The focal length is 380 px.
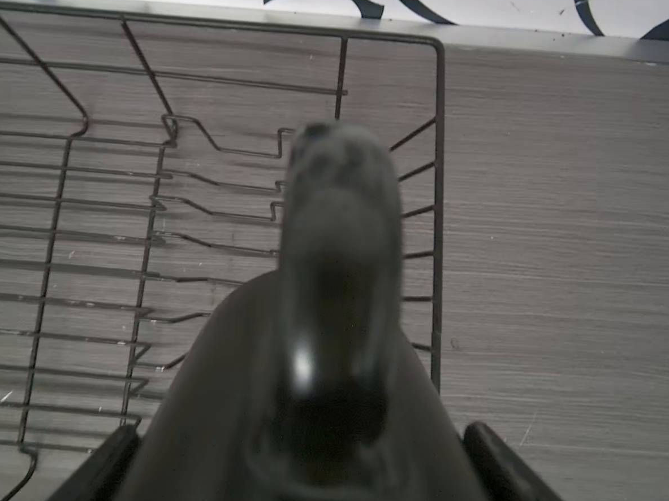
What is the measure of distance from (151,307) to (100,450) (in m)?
0.262

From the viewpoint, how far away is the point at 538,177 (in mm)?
364

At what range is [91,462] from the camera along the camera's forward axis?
0.220 ft

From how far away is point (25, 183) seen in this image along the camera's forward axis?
1.015 feet

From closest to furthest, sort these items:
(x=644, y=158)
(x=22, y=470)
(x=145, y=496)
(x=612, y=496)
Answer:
(x=145, y=496) < (x=22, y=470) < (x=612, y=496) < (x=644, y=158)

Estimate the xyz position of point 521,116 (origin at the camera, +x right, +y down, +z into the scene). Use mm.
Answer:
(176, -120, 370)

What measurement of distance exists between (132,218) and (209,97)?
0.412 ft

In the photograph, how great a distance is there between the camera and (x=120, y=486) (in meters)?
0.068

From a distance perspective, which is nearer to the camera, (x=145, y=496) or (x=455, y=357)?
(x=145, y=496)

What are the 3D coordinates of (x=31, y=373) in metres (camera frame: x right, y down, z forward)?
(-0.245, 0.093, 0.295)

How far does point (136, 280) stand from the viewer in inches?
12.24

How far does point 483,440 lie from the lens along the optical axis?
0.083 m

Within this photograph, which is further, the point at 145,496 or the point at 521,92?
the point at 521,92

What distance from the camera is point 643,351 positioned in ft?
1.157

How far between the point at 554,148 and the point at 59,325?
462 millimetres

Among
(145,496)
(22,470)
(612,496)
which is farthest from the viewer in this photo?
(612,496)

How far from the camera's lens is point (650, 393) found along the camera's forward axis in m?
0.349

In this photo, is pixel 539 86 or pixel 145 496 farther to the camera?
pixel 539 86

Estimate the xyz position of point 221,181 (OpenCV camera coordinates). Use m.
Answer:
(-0.102, -0.059, 0.330)

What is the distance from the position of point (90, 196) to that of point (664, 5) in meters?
0.543

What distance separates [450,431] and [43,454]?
0.349 meters

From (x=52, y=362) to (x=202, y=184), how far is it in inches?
7.15

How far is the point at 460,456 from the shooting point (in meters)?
0.079
